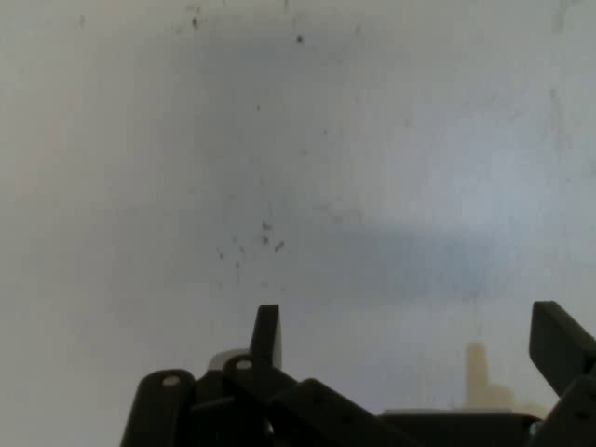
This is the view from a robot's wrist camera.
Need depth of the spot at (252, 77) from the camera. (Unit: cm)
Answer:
The camera is 28.8 cm from the spot at (252, 77).
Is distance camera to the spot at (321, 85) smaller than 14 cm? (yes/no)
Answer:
no
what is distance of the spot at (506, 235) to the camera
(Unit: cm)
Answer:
25.8 cm.
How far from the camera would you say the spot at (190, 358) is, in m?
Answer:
The camera is 0.273 m from the spot at (190, 358).
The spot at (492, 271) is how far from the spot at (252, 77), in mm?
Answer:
Straight line: 150 mm.
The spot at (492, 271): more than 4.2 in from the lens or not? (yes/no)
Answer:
yes
